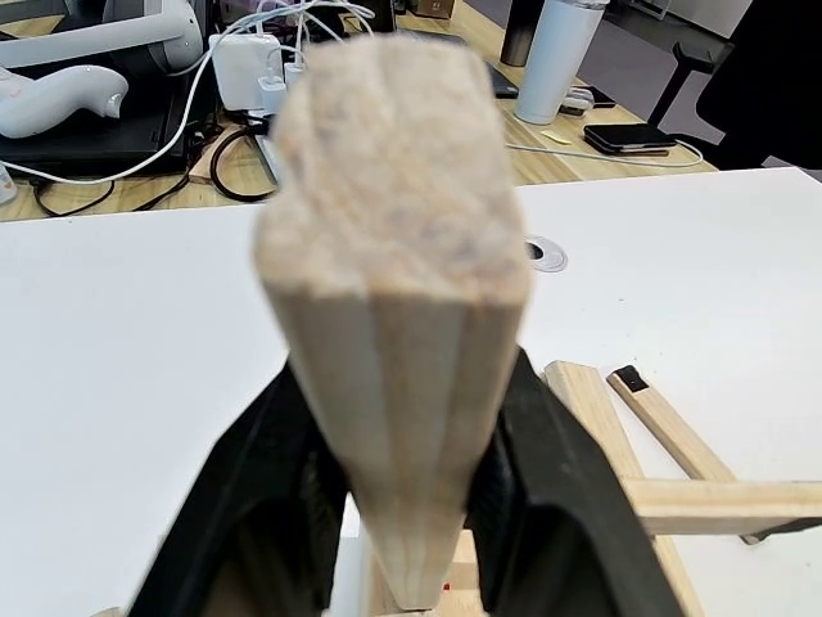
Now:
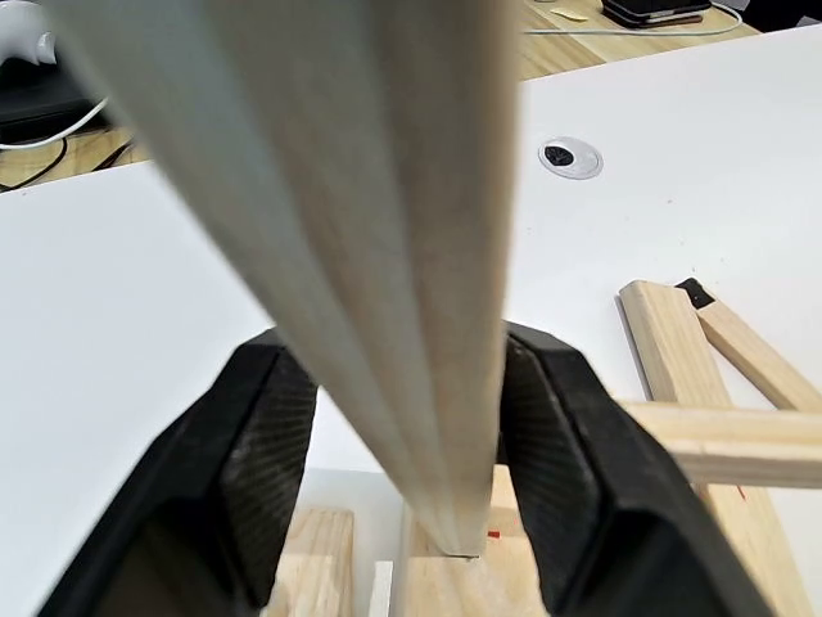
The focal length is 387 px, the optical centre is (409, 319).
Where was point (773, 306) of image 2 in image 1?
[701, 398]
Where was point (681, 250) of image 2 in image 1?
[625, 341]
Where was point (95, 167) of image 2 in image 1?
[135, 208]
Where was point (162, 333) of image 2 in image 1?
[171, 355]
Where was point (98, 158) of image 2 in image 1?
[139, 201]
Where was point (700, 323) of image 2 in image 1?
[629, 403]
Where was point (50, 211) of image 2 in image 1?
[92, 239]
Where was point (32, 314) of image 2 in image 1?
[60, 324]
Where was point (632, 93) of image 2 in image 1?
[599, 208]
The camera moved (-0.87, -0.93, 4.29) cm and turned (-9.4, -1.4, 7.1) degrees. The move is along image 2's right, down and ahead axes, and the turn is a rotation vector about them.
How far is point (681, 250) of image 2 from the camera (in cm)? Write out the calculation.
Match in image 1: (625, 341)
Lens distortion: small
Corrected for the turn = (625, 341) rotated by (9.4, 1.4, -7.1) degrees = (637, 249)
Parallax in x = 637 - 681 = -44 px
Pixels from centre = 637 - 409 = 228 px
Depth = (focal length * move right - pixels from centre * move ahead) / parallax = (387 * (-0.87) - 228 * 4.29) / (-44) = (-336.69 - 978.12) / (-44) = -1314.81 / (-44) = 29.9 cm
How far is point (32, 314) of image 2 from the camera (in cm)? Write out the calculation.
Match in image 1: (60, 324)
Lens distortion: small
Corrected for the turn = (60, 324) rotated by (9.4, 1.4, -7.1) degrees = (75, 303)
Parallax in x = 75 - 32 = 43 px
Pixels from centre = 75 - 409 = -334 px
Depth = (focal length * move right - pixels from centre * move ahead) / parallax = (387 * (-0.87) - (-334) * 4.29) / 43 = (-336.69 - (-1432.86)) / 43 = 1096.17 / 43 = 25.5 cm
